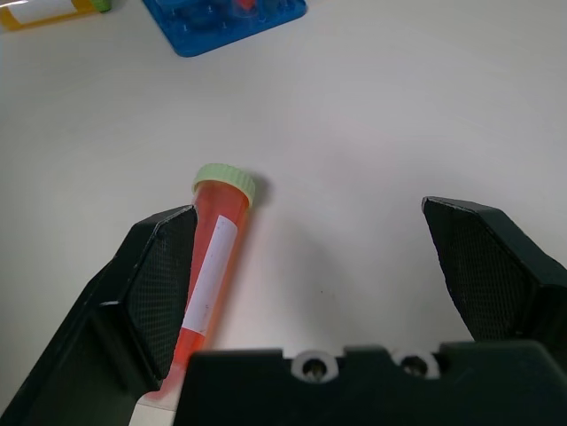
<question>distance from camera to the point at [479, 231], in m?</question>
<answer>0.073 metres</answer>
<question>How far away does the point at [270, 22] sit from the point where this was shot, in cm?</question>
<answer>30.2 centimetres</answer>
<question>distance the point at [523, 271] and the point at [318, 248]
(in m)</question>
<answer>0.128 metres</answer>
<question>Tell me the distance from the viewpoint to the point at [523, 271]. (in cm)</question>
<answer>6.1 centimetres</answer>
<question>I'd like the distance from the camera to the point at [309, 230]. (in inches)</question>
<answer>7.7 inches</answer>
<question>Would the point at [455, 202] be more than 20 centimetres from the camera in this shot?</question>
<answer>no</answer>
